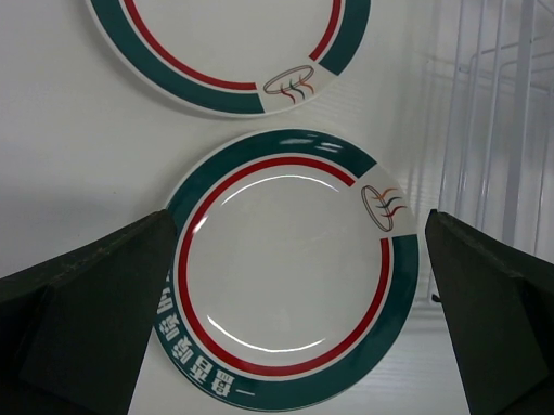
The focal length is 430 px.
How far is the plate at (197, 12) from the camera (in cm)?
30.2
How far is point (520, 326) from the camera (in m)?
0.084
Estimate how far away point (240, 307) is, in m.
0.302
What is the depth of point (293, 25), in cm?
31.7
